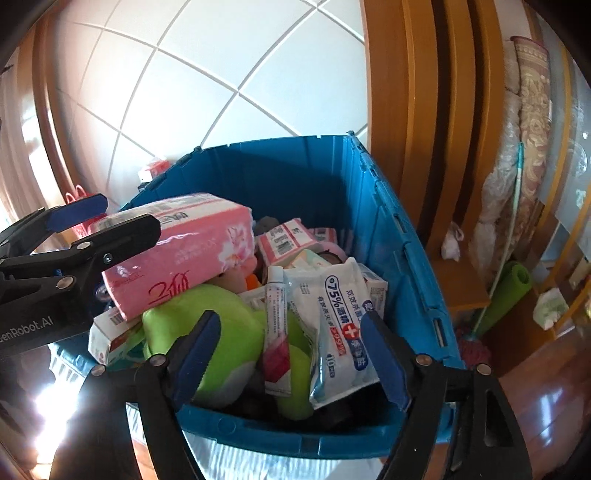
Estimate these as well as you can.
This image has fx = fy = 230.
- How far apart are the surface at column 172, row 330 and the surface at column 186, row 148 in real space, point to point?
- Approximately 87.7 centimeters
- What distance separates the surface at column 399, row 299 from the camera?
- Approximately 16.7 centimeters
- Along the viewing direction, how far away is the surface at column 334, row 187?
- Approximately 57.0 centimeters
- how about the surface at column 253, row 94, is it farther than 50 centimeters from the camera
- Yes
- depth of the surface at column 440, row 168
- Approximately 59.9 centimeters
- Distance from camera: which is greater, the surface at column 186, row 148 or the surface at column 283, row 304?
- The surface at column 186, row 148
